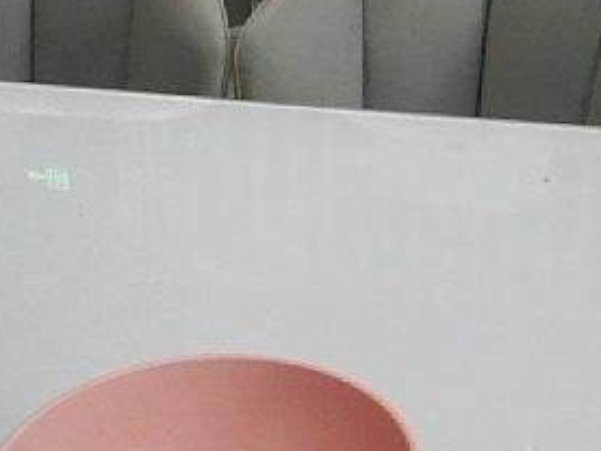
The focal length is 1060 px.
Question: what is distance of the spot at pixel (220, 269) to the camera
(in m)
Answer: 0.611 m from the camera.

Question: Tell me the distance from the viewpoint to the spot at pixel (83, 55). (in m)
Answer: Looks like 1.178 m.

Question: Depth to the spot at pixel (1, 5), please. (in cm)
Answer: Around 119.3 cm.

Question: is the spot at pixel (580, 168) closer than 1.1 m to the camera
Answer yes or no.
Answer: Yes.

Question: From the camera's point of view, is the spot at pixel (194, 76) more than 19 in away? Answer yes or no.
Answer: Yes.

